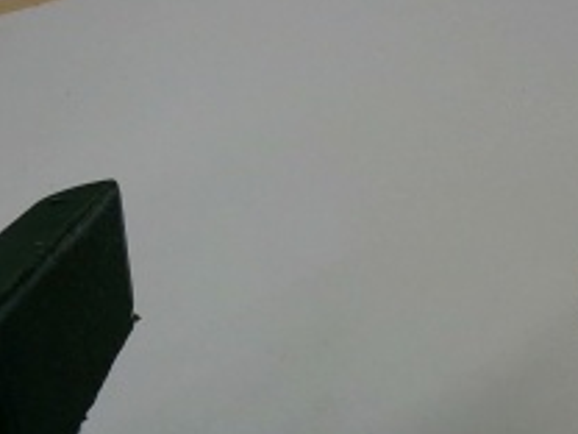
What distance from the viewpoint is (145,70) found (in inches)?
14.42

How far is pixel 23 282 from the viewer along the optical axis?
74 mm

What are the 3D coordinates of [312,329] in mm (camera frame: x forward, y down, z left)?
(205, 39, -8)

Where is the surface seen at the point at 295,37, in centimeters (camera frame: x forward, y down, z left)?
(37.7, -11.0, -0.5)

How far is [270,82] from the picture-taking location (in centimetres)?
33.8

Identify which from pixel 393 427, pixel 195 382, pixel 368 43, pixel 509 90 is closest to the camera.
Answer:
pixel 393 427

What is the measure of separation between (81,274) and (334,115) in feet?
0.77

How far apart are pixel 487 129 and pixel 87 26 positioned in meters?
0.29

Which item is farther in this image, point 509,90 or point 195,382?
point 509,90

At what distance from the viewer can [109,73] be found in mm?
369

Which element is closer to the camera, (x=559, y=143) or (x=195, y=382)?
(x=195, y=382)

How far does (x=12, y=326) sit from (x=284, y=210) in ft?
0.62

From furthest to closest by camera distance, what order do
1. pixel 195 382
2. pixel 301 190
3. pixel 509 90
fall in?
pixel 509 90, pixel 301 190, pixel 195 382

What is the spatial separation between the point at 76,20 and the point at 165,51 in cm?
9.5

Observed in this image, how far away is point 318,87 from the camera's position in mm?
329

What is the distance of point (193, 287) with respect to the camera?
8.94 inches

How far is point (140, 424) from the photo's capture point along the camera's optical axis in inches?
7.30

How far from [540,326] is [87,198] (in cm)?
15.7

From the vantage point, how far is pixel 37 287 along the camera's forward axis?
2.96 inches

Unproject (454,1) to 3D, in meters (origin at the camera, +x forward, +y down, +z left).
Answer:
(0.394, -0.140, -0.108)

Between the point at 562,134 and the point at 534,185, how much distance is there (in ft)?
0.14

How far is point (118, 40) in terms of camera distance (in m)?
0.40

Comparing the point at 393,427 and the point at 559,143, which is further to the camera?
the point at 559,143
